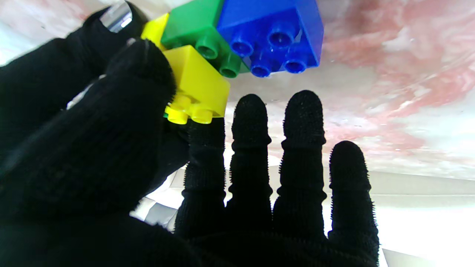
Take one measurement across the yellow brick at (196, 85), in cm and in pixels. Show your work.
Physical size ≈ 3.2 cm
Opposite edges: (196, 51), (198, 122)
Apparent size = sqrt((198 - 196)^2 + (122 - 51)^2) = 71 px
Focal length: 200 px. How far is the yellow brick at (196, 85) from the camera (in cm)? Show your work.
Distance from the camera = focal length * physical size / apparent size = 200 * 3.2 / 71 = 9.0 cm
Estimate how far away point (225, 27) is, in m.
0.076
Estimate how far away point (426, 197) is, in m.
0.315
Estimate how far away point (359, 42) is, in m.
0.097
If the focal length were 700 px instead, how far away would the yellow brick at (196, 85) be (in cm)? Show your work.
Distance from the camera = focal length * physical size / apparent size = 700 * 3.2 / 71 = 31.5 cm
